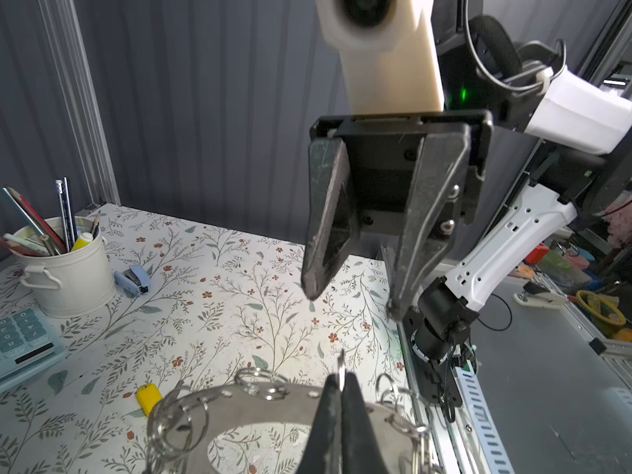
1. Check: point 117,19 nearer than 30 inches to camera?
Yep.
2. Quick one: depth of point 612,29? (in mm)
458 millimetres.
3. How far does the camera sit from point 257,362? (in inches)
17.2 inches.
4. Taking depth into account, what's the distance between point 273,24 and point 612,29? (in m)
0.648 metres.
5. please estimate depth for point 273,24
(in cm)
51.2 centimetres.
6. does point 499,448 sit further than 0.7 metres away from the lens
Nope.
